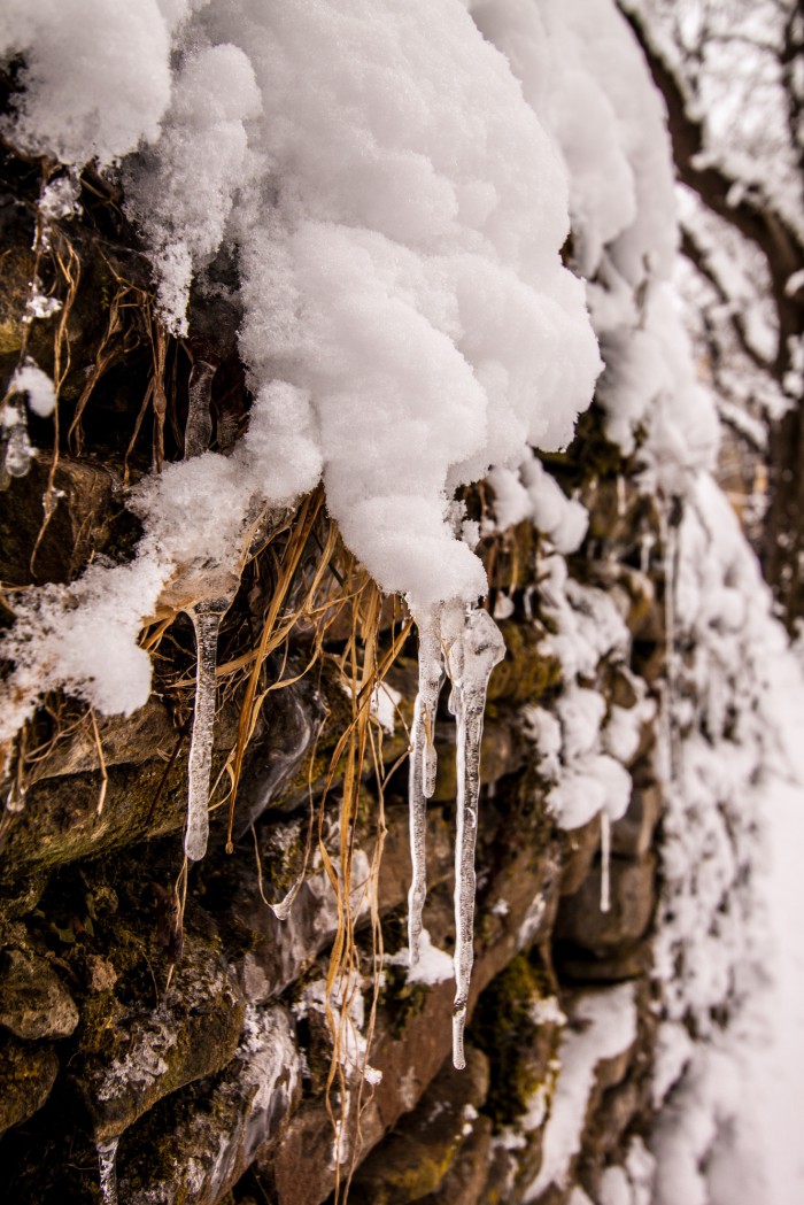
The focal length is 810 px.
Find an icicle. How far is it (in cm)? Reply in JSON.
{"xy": [469, 738], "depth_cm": 39.6}
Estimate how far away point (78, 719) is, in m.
0.296
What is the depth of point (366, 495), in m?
0.342
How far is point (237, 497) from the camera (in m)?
0.323
